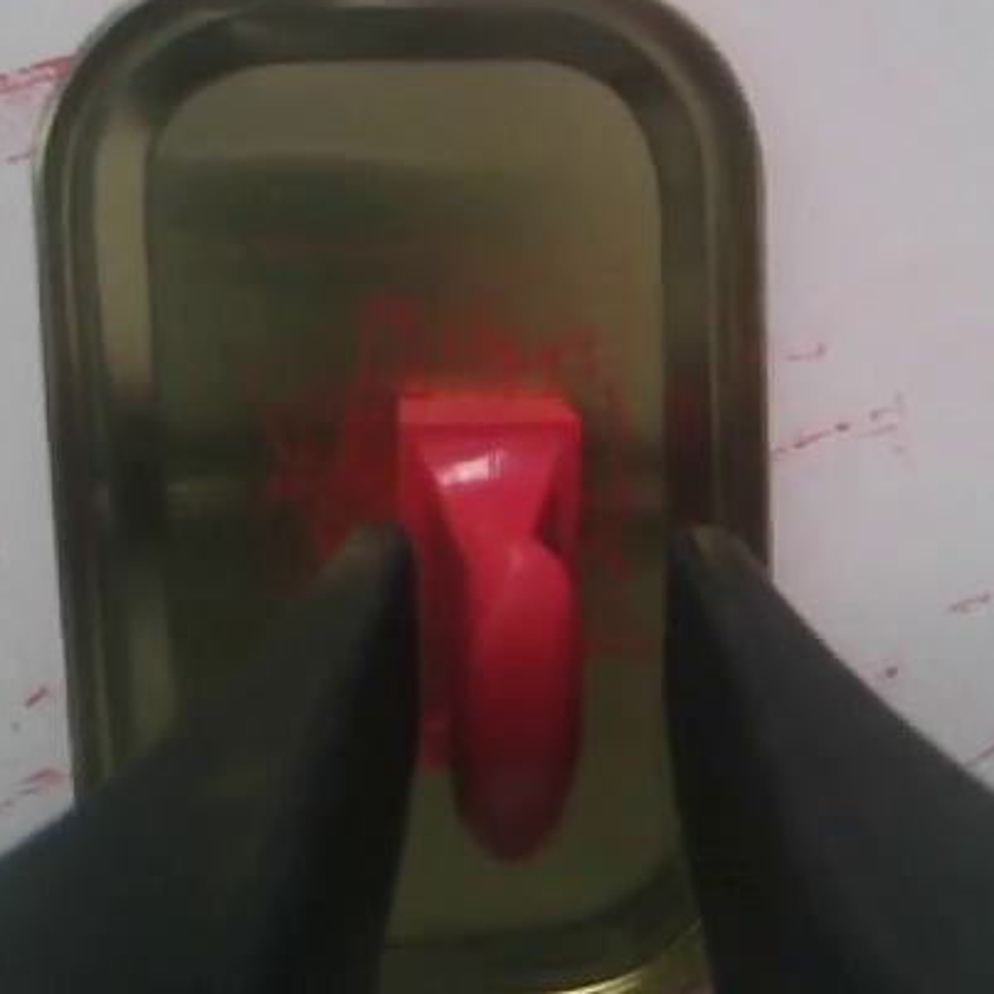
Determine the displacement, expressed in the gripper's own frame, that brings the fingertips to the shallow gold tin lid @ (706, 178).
right 2.3 cm, then up 3.7 cm, then forward 5.6 cm
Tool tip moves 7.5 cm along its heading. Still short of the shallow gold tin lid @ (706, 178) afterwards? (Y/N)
N
